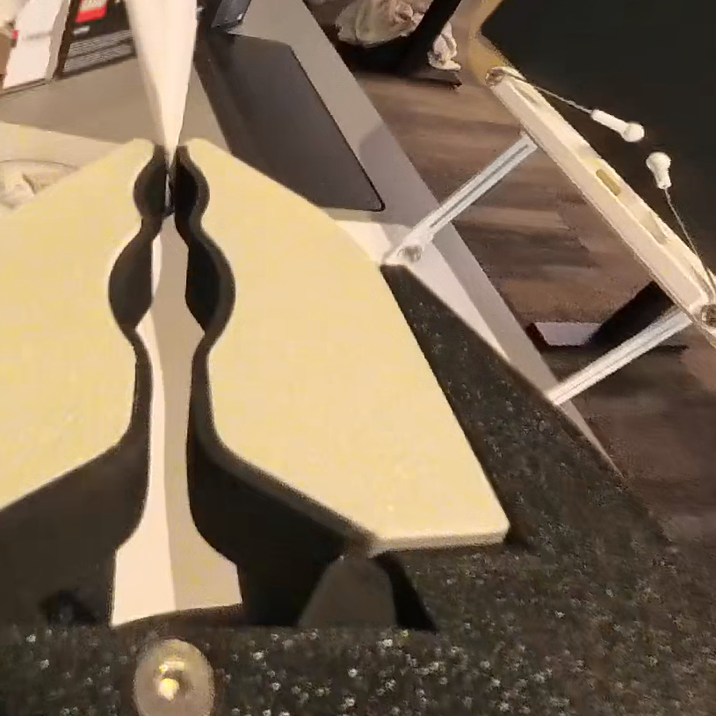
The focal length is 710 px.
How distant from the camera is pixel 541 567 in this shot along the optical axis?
0.074 meters

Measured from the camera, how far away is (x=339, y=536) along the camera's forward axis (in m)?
0.071

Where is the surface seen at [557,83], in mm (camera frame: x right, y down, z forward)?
(120, -172, 455)

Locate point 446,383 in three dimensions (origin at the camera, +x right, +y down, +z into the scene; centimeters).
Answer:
(0.9, 0.2, 8.7)

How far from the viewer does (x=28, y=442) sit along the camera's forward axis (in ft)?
0.225

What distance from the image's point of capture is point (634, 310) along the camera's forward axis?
216.1 cm

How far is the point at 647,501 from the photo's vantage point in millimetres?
1913

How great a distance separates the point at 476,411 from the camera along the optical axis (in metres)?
0.085

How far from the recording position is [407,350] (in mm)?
89

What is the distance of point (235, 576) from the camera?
0.362 m

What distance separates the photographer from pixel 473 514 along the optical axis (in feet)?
0.248
